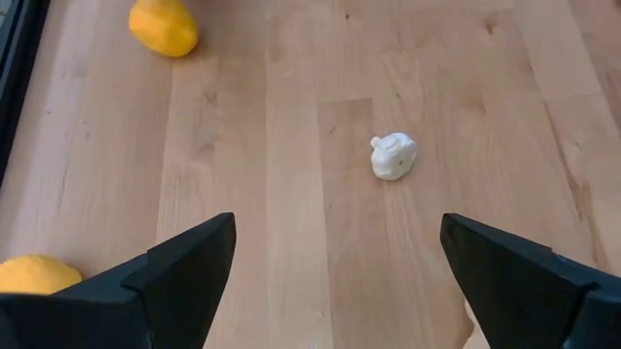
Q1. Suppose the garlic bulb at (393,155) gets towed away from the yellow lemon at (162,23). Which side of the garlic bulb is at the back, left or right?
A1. left

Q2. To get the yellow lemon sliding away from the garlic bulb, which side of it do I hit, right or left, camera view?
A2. right

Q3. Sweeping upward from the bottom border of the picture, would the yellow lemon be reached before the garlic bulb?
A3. no

